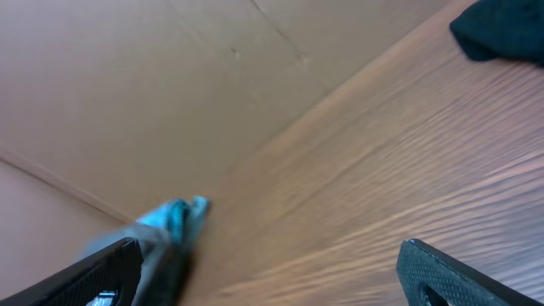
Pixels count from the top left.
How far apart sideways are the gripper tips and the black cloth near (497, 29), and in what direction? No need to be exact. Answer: 24 centimeters right.
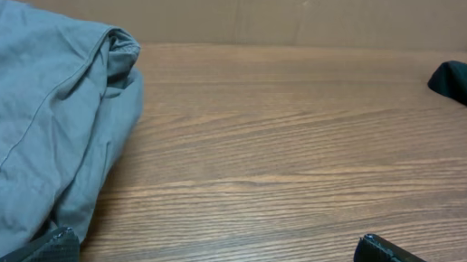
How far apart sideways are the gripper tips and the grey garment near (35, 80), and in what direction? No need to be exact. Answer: 13 centimeters left.
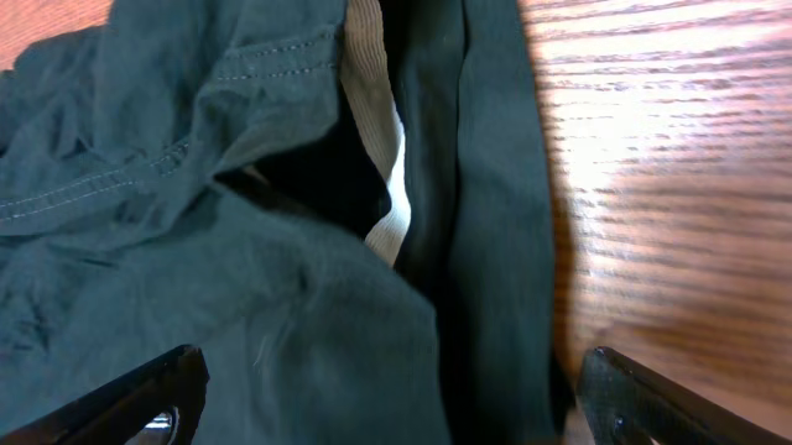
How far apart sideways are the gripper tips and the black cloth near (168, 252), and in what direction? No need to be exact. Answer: 11 centimeters left.
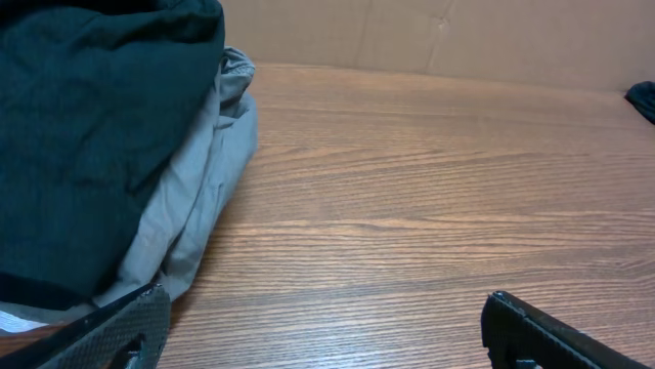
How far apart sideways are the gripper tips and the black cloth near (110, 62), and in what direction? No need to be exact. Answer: 11 centimeters left.
